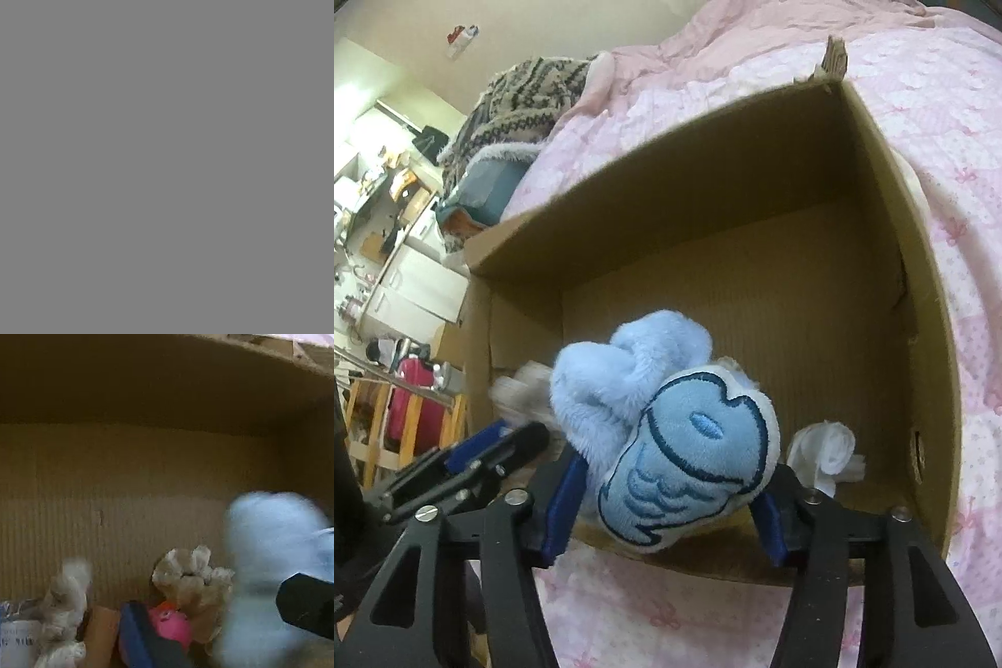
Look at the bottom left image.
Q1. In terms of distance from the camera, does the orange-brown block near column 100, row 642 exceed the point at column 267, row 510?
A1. yep

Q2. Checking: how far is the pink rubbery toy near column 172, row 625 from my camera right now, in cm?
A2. 19.0 centimeters

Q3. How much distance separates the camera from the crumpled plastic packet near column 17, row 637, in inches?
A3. 6.9 inches

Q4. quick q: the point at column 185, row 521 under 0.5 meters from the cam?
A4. yep

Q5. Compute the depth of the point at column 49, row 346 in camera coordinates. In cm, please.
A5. 15.2 centimeters

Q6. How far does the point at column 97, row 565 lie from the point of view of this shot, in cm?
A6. 21.7 centimeters

